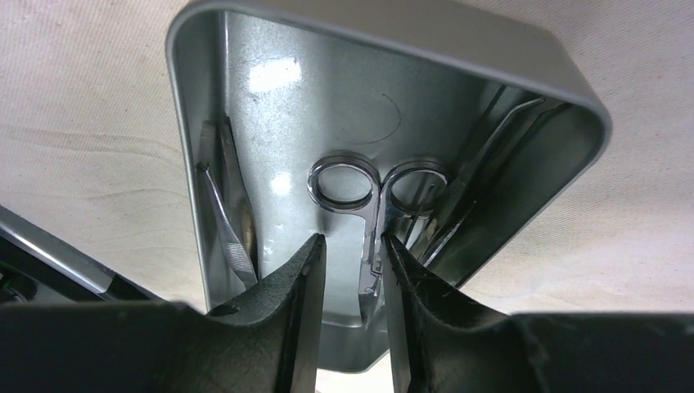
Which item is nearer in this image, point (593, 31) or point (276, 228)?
point (593, 31)

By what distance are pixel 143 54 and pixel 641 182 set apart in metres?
0.153

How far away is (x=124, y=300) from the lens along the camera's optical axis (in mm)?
238

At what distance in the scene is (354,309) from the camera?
0.689 ft

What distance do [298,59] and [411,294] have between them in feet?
0.216

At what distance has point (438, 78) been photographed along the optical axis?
0.093 meters

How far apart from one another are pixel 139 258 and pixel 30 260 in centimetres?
8.6

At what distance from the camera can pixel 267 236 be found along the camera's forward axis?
15.7cm

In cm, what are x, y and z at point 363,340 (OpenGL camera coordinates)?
(0.7, -8.8, -21.7)

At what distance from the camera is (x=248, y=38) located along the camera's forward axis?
88mm

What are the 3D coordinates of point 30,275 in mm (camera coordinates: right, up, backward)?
(-185, -45, -201)

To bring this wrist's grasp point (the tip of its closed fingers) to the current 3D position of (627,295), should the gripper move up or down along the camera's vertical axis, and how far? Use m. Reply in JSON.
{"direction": "down", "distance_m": 0.027}

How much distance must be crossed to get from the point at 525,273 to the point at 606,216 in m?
0.044

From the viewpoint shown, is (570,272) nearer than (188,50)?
No

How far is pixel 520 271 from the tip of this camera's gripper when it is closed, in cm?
7.5

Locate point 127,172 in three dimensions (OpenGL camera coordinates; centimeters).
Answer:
(-8.2, 0.9, -12.8)

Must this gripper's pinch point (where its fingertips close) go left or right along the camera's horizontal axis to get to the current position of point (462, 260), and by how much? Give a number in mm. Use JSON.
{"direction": "right", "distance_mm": 38}

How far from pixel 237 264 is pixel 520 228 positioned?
115 mm

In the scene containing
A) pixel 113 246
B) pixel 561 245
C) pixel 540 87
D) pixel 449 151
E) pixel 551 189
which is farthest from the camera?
pixel 113 246

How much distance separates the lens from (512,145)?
0.104m

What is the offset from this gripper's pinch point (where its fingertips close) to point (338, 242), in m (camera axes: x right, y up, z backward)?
(-0.006, -0.001, -0.008)

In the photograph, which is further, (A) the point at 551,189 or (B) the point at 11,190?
(B) the point at 11,190

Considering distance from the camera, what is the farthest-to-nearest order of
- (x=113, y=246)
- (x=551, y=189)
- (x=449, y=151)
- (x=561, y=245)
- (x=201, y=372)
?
(x=113, y=246)
(x=561, y=245)
(x=449, y=151)
(x=551, y=189)
(x=201, y=372)

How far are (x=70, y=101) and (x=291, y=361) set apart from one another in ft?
0.321

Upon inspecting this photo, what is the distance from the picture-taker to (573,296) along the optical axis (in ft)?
0.554

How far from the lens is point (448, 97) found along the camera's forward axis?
0.320ft

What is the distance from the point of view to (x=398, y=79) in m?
0.095
